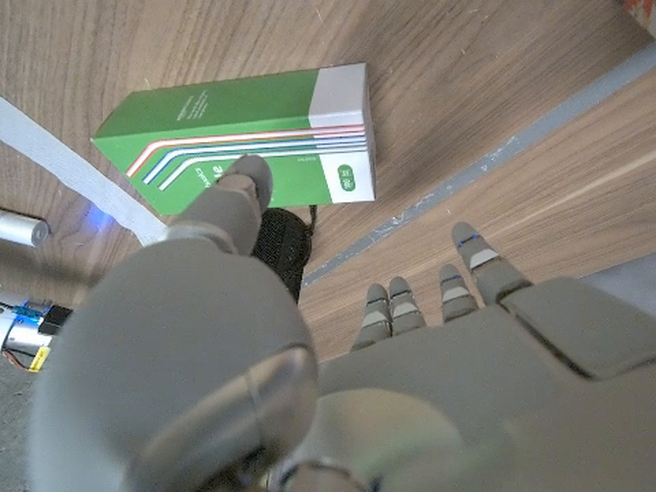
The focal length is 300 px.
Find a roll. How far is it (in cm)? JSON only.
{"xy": [18, 233], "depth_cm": 36.5}
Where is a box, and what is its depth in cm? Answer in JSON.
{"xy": [175, 134], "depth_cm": 20.8}
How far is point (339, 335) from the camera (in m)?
0.638
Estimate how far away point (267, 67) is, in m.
0.230
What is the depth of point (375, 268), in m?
0.439
